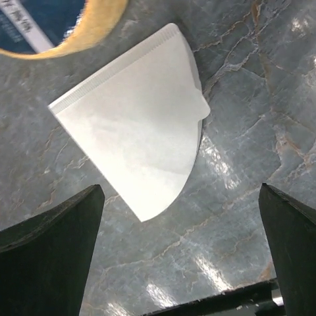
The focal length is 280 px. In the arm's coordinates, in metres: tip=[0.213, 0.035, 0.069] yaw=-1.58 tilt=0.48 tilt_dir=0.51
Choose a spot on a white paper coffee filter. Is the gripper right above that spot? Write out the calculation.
White paper coffee filter: pixel (137, 148)
Going straight down, the gripper lands at: (201, 146)
Gap right in the image ≈ -0.048 m
Gap up in the image ≈ -0.004 m
Image right, in the arm's axes = (cos(yaw), sin(yaw)) = (cos(-1.58), sin(-1.58)) = (-0.009, -1.000)
Image up, in the arm's axes = (-sin(yaw), cos(yaw)) = (1.000, -0.009)
Move = gap right * image right + gap up * image up = -0.048 * (-0.009, -1.000) + (-0.004) * (1.000, -0.009) = (-0.004, 0.048) m
New position = tip + move = (0.213, 0.035) + (-0.004, 0.048) = (0.209, 0.083) m
Length of the move = sqrt((-0.004)^2 + 0.048^2) = 0.048 m
Lined up (within 0.02 m)? 0.048 >= 0.02, so no
